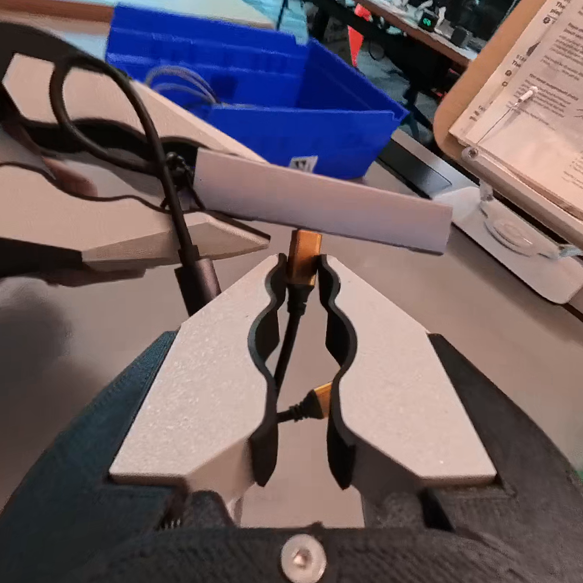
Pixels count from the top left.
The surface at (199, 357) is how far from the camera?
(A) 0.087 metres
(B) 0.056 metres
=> (A)
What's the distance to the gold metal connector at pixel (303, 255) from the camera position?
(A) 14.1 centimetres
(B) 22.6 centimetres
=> (A)
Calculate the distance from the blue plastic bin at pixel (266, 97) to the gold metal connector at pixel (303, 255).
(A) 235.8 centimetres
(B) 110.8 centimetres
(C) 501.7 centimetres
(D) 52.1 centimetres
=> (D)
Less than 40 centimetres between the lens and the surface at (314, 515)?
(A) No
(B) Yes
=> (B)
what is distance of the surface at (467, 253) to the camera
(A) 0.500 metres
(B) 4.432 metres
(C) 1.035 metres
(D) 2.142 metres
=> (A)
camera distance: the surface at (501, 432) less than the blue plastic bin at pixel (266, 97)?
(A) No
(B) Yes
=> (B)
